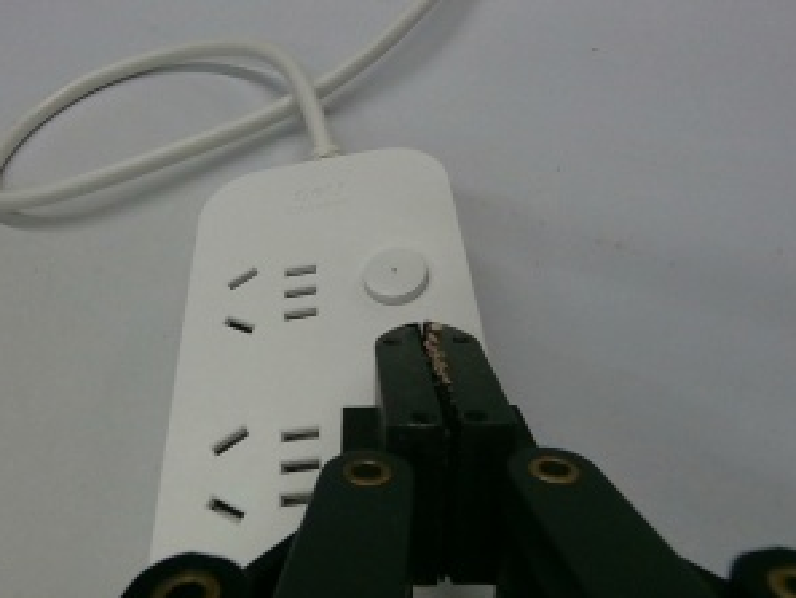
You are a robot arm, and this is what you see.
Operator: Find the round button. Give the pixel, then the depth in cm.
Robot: [398, 274], 13.0 centimeters
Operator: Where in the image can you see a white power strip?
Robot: [317, 309]
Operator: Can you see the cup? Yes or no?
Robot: no
